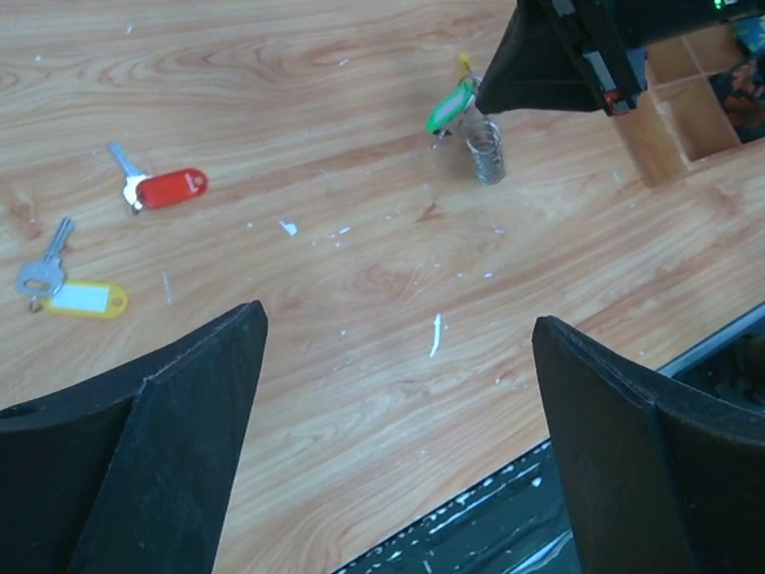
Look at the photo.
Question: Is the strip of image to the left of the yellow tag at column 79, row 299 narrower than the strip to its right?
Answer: yes

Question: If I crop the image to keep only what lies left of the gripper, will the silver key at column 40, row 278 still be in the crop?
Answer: yes

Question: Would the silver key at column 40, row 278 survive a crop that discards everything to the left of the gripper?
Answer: no

